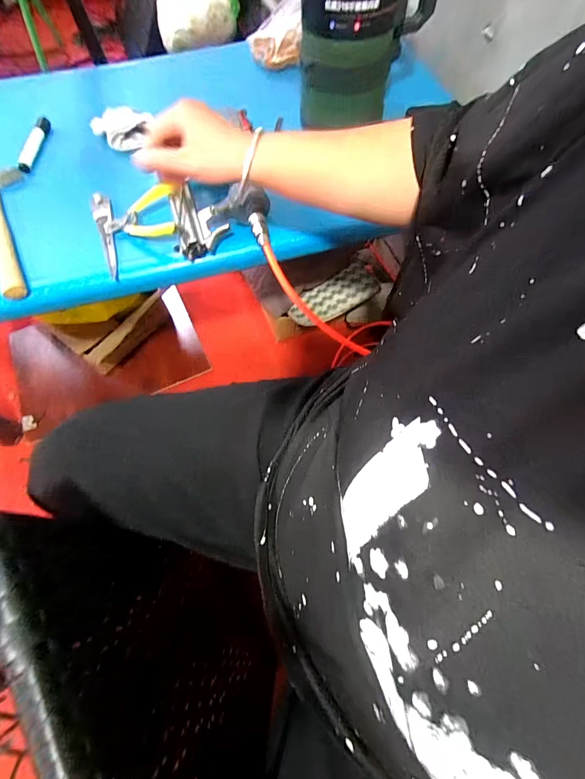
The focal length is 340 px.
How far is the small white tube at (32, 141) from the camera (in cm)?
58.1
